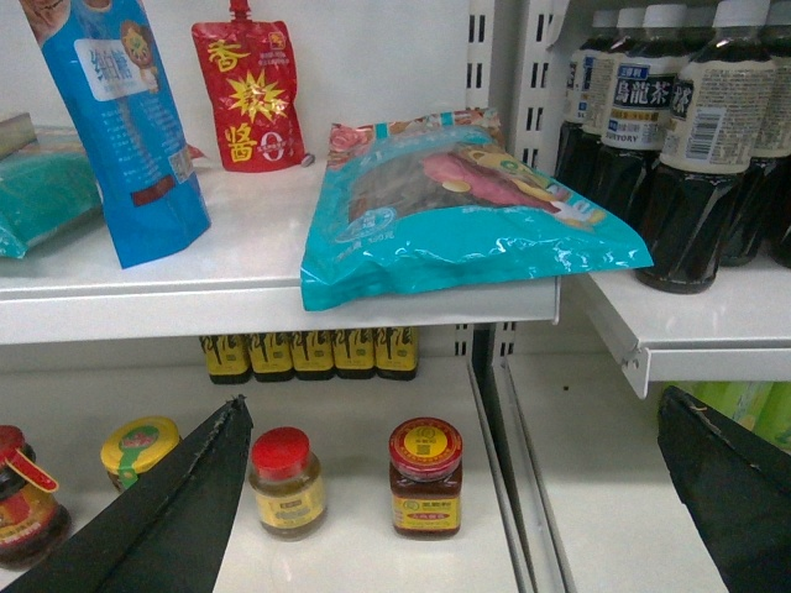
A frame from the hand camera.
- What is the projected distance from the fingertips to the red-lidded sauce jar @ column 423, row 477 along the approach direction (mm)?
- Close to 234 millimeters.
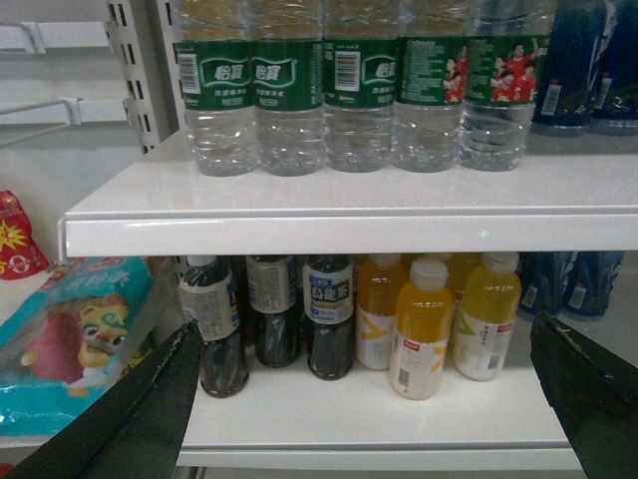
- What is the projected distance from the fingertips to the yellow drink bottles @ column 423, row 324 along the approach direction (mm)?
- Close to 270 millimeters.
